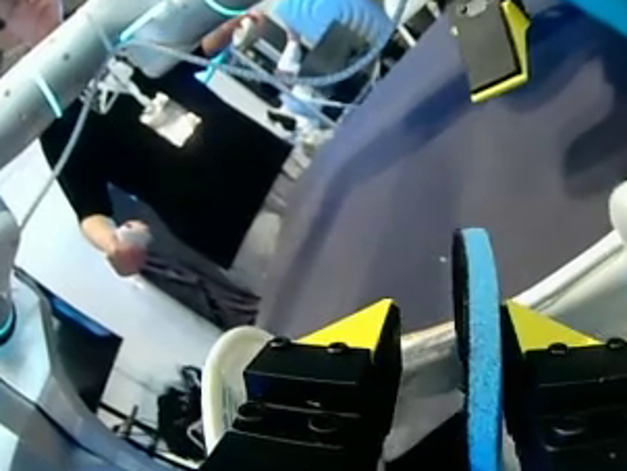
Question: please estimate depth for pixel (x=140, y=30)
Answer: 49.4 centimetres

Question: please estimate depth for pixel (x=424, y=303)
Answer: 32.8 centimetres

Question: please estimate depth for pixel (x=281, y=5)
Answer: 295.7 centimetres

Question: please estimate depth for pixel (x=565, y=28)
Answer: 32.0 centimetres

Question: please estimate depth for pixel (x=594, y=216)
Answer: 20.9 centimetres

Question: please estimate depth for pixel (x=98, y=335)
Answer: 263.3 centimetres

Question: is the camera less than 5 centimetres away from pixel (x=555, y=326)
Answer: Nope

